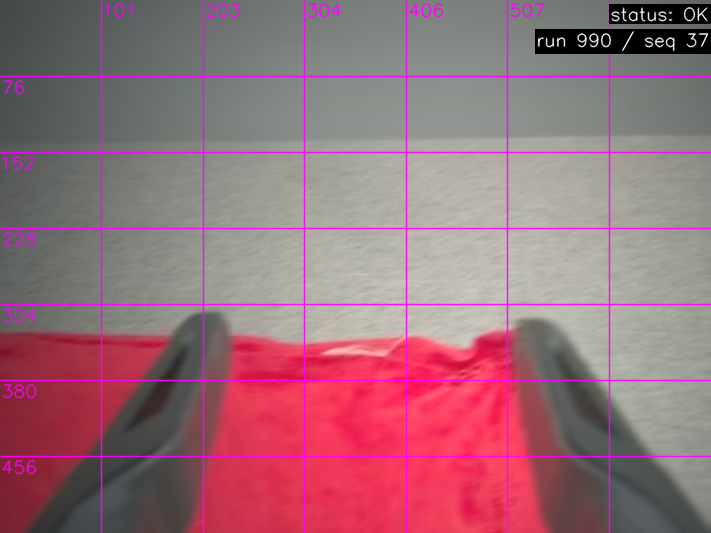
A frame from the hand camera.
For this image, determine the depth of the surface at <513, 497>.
245 millimetres
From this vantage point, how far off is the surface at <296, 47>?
644 millimetres
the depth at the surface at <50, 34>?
677 millimetres
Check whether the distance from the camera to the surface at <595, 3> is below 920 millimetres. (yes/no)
yes
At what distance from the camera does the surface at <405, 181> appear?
420 millimetres
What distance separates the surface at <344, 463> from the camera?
258 millimetres
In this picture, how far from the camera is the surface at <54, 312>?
332 millimetres
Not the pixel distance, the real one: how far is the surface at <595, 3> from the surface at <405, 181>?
277 millimetres
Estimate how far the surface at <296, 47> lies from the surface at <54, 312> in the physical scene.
391 millimetres
